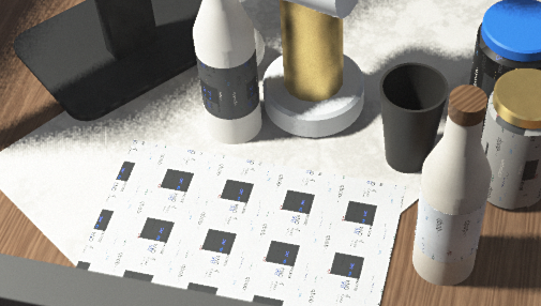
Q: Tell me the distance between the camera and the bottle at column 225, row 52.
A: 96.4cm
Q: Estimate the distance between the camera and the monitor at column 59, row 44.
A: 116.6cm
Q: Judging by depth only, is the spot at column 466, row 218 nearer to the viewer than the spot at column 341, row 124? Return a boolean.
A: True
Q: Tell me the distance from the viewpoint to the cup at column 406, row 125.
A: 96.3cm
